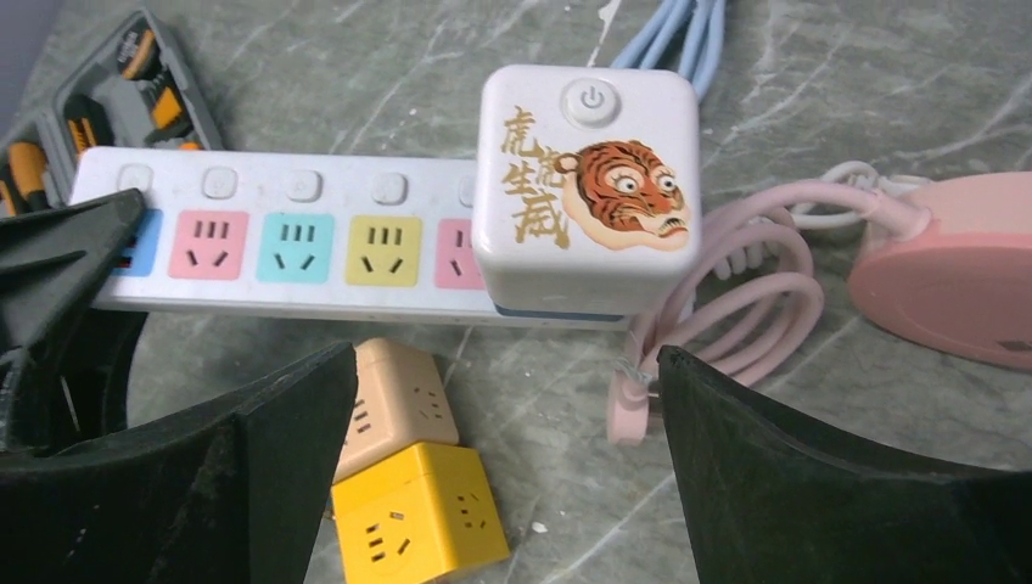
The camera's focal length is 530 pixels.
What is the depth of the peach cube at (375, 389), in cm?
26.7
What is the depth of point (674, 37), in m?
0.284
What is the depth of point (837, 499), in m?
0.062
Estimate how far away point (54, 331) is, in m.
0.227
